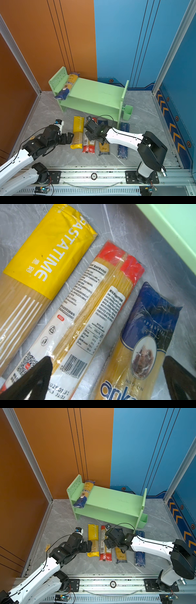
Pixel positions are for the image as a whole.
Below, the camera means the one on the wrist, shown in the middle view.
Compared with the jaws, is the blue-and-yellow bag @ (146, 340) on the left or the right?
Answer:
right
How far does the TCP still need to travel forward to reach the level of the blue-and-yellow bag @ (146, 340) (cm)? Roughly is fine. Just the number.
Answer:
6
